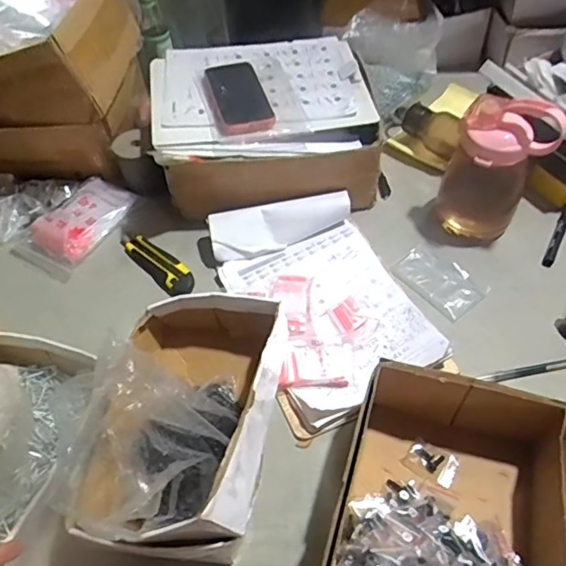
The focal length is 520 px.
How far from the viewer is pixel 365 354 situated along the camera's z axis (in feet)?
2.21

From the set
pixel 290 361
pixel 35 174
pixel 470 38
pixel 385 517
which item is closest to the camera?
pixel 385 517

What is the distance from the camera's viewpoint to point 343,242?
78.1cm

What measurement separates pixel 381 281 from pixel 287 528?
0.36 metres

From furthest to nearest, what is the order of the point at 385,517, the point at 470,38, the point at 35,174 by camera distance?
the point at 470,38 → the point at 35,174 → the point at 385,517

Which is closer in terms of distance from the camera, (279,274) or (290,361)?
(290,361)

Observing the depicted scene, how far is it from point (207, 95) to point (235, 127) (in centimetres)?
9.7

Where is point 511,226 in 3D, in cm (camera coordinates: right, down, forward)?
(35.6, -8.5, 80.5)

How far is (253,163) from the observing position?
764 millimetres

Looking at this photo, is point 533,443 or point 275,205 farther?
point 275,205

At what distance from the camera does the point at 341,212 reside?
0.80m

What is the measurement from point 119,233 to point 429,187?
0.50 meters

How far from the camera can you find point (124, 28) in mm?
911

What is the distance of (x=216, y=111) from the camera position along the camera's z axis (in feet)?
2.65

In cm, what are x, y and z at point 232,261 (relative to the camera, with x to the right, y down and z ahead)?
(-7.2, -2.9, 76.8)

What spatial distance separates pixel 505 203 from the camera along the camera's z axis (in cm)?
80.0

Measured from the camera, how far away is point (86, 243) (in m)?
0.80

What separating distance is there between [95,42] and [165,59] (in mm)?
134

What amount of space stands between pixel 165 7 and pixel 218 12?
0.10m

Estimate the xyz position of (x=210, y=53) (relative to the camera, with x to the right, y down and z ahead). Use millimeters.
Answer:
(-120, -381, 932)

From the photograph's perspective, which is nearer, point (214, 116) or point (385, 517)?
point (385, 517)

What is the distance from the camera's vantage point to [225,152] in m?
0.75

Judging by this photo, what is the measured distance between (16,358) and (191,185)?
0.33m
